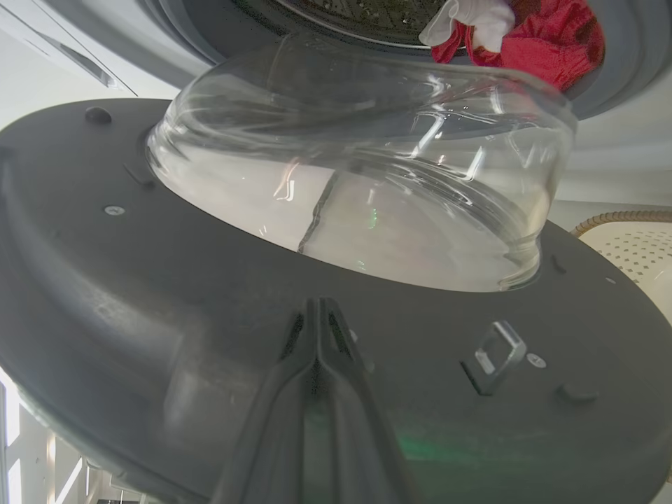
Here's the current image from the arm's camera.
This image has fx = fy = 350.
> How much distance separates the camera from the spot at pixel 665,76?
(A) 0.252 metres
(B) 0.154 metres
(A)
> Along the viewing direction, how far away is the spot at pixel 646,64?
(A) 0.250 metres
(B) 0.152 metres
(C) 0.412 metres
(A)
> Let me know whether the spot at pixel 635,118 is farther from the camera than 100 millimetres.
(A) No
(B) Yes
(B)
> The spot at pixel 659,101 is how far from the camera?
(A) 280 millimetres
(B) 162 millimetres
(A)
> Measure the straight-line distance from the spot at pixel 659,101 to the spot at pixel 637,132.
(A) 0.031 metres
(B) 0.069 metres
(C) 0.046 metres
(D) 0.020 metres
(C)
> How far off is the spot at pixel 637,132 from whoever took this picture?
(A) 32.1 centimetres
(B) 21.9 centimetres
(A)
